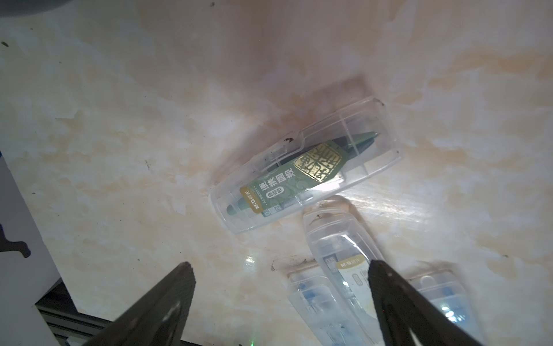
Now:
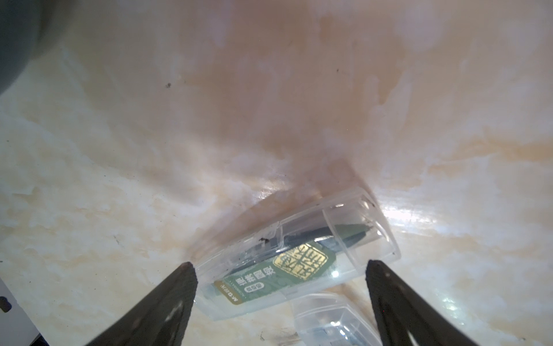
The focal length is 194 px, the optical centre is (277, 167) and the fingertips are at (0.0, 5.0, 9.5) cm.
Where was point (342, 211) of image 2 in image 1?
[357, 119]
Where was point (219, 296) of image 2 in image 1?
[243, 205]
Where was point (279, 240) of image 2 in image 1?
[300, 143]
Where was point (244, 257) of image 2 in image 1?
[268, 160]
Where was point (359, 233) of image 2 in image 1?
[369, 139]
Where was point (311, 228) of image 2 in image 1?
[329, 135]
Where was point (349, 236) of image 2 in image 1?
[360, 142]
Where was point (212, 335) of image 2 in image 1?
[226, 267]
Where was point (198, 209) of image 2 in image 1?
[227, 129]
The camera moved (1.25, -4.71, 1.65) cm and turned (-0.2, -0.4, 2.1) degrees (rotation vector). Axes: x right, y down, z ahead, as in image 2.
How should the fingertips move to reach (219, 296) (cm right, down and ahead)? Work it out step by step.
In image 1: (243, 205)
Lens distortion: small
With the camera's turn undone = (243, 205) rotated by (0.2, 0.4, -2.1) degrees = (246, 205)
Parallax in y = 205 - 296 = -91 px
Pixels from centre = 205 - 167 = 38 px
Depth = (focal length * move down - pixels from centre * move ahead) / parallax = (194 * (-4.71) - 38 * 1.65) / (-91) = (-913.74 - 62.7) / (-91) = -976.44 / (-91) = 10.7 cm
Right of the camera ≈ -3.2 cm
Down from the camera ≈ 6.7 cm
From the fingertips = (right, down, depth) - fingertips = (-3.2, 6.7, 10.7) - (0.0, 5.0, 9.5) = (-3.2, 1.7, 1.2) cm
Would the fingertips close on that exact spot? no
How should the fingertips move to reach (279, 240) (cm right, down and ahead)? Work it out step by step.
In image 1: (300, 143)
Lens distortion: small
With the camera's turn undone = (300, 143) rotated by (0.2, 0.4, -2.1) degrees = (300, 141)
Parallax in y = 141 - 240 = -99 px
Pixels from centre = 141 - 167 = -26 px
Depth = (focal length * move down - pixels from centre * move ahead) / parallax = (194 * (-4.71) - (-26) * 1.65) / (-99) = (-913.74 - (-42.9)) / (-99) = -870.84 / (-99) = 8.8 cm
Right of the camera ≈ 0.1 cm
Down from the camera ≈ 3.1 cm
From the fingertips = (right, down, depth) - fingertips = (0.1, 3.1, 8.8) - (0.0, 5.0, 9.5) = (0.1, -1.9, -0.7) cm
Would the fingertips close on that exact spot? no
